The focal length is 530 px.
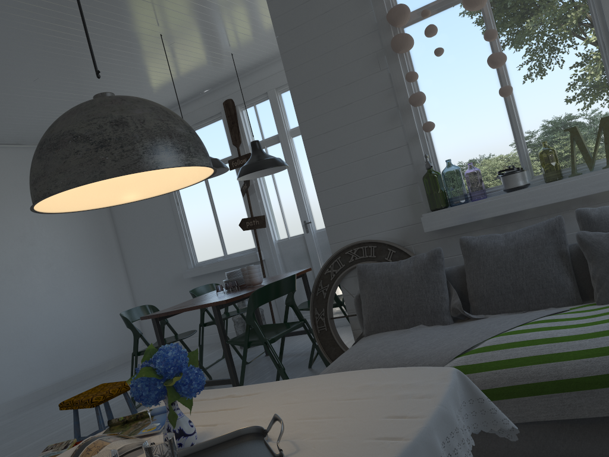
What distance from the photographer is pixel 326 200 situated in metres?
4.35

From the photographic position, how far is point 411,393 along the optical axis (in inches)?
67.7

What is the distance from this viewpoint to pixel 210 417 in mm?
2033

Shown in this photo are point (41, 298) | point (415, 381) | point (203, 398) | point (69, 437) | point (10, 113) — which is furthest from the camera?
point (41, 298)

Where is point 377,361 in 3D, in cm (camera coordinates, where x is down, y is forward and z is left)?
(68, 291, -41)

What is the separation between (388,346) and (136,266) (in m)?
6.77

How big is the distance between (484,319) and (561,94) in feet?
5.21

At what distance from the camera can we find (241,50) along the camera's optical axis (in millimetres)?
6478

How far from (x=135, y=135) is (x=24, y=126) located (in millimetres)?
6666

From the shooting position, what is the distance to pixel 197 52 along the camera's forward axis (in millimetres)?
6161

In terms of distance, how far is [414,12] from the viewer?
12.6 ft

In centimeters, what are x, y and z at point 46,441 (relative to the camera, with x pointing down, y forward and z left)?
(195, 507, 248)

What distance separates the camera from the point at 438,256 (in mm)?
3409

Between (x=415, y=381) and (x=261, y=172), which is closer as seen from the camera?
(x=415, y=381)

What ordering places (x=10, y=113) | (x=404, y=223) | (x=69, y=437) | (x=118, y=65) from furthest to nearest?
1. (x=10, y=113)
2. (x=118, y=65)
3. (x=69, y=437)
4. (x=404, y=223)

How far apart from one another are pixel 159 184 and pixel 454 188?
9193 millimetres

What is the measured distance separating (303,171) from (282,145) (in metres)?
0.46

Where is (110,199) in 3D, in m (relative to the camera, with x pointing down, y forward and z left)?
(-0.15, 2.01, 0.74)

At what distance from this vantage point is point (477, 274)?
129 inches

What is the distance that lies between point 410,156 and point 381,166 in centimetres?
24

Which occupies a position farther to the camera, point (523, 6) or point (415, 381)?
point (523, 6)

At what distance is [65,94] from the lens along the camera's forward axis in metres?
6.42

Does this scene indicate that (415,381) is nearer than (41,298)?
Yes
